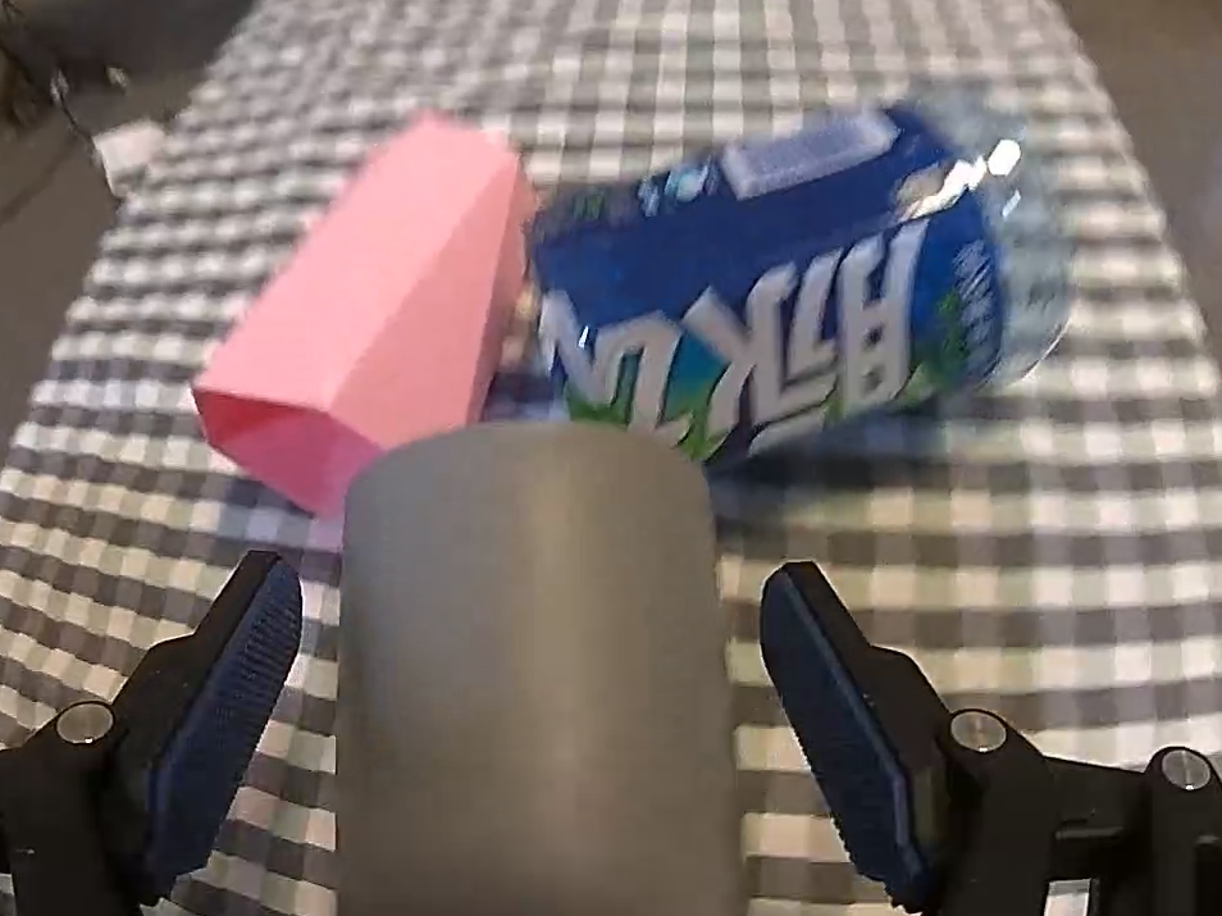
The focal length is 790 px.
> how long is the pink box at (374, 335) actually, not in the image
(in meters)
About 0.102 m
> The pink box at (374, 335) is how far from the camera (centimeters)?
About 15.9 cm
